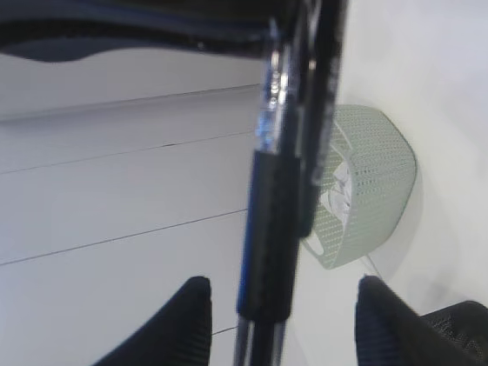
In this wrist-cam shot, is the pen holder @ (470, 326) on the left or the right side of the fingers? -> Right.
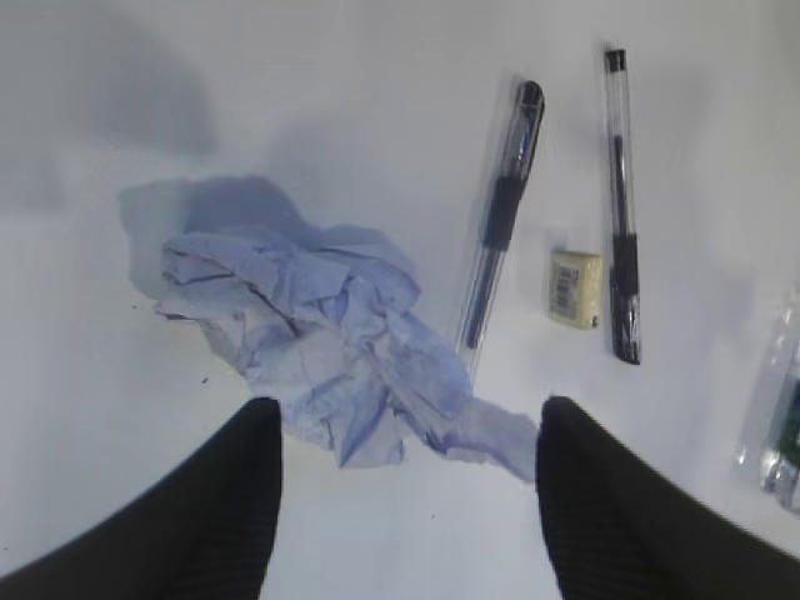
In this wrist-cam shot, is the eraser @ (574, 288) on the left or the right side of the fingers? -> Right.
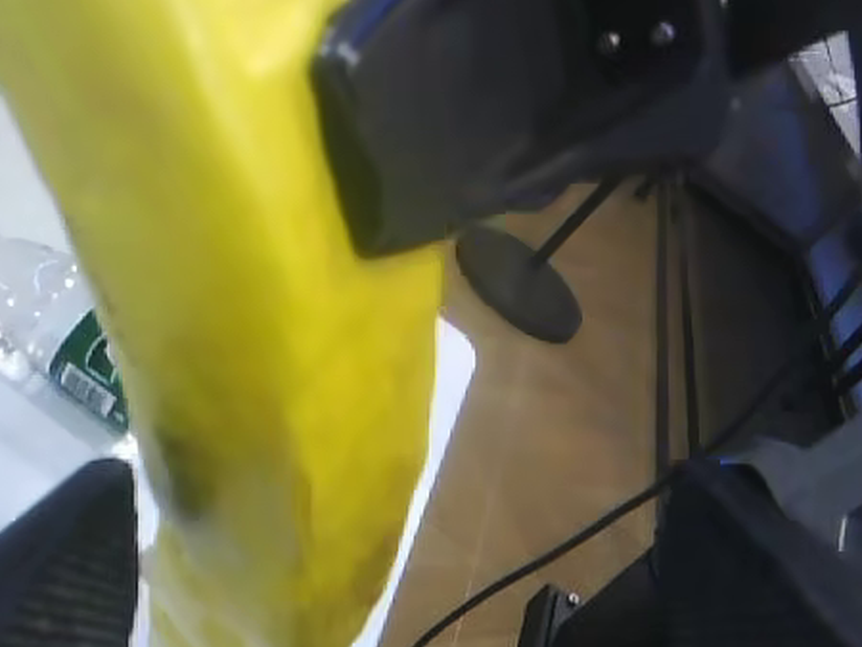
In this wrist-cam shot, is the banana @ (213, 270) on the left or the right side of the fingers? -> Left.
